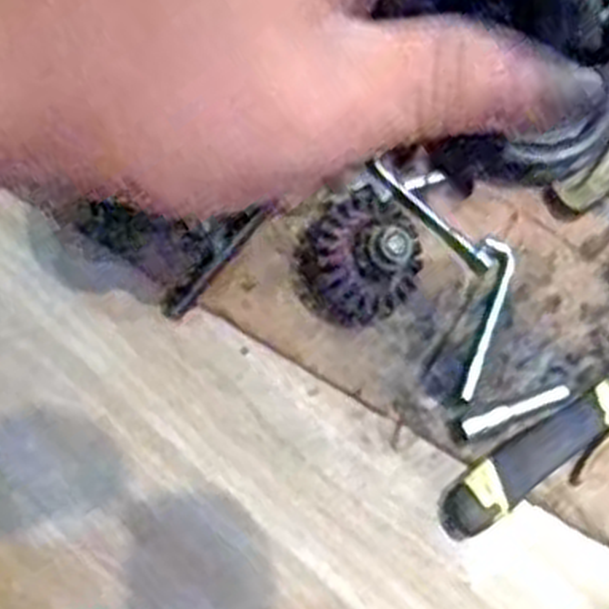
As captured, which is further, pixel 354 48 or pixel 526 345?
pixel 526 345

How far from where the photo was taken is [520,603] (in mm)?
713

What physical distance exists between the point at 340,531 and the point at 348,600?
46 millimetres

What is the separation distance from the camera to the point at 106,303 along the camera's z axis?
78.3 cm

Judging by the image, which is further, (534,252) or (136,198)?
(534,252)

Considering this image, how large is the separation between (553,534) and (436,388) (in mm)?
126

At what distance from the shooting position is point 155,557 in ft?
2.439

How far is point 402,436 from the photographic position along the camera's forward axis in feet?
2.456

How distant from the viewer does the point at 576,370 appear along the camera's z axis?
74.5cm

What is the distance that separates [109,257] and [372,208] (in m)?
0.193

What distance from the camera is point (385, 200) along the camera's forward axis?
77.7 centimetres

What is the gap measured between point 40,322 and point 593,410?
38.8 centimetres

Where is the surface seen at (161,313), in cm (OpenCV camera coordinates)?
(-10.0, 0.7, 77.8)

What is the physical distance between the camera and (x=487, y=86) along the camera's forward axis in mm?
213

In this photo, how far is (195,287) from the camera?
77.8 cm

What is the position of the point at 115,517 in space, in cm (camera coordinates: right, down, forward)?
(-12.8, 14.5, 74.8)

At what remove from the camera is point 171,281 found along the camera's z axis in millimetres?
780

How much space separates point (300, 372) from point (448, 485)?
128mm

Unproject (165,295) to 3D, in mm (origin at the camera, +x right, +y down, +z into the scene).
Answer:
(-98, -6, 779)

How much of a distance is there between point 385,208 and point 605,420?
20.8 centimetres
